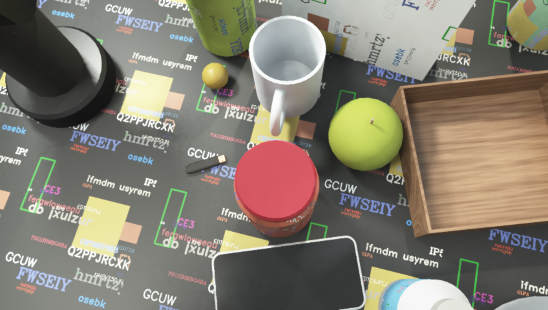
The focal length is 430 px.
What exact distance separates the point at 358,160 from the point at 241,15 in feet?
0.610

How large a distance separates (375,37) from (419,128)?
0.110 m

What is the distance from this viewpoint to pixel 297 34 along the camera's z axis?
0.436m

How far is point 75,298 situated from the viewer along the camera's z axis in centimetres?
43.4

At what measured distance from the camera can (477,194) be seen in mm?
443

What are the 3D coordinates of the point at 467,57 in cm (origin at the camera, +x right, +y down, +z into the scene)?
(22.0, -11.1, 48.8)

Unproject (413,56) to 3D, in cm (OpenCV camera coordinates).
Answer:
(14.4, -10.2, 44.4)

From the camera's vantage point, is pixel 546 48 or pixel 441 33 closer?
pixel 441 33

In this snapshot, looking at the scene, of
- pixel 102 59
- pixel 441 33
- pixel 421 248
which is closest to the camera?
pixel 441 33

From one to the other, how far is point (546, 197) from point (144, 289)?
1.375 feet

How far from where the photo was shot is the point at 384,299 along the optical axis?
396 millimetres

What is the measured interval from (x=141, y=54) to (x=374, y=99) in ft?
0.905

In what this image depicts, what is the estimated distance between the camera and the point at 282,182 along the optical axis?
1.100 feet

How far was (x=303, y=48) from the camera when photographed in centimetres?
45.8

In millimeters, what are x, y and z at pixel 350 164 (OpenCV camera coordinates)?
(75, 9, 420)

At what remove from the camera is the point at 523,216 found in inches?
17.12

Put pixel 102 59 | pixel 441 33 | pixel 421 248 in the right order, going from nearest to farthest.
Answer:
pixel 441 33 < pixel 421 248 < pixel 102 59

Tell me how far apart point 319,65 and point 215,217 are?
7.43 inches

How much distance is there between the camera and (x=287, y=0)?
1.424 ft

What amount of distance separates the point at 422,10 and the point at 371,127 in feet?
0.363

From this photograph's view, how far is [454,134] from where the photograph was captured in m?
0.461

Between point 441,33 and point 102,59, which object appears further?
point 102,59
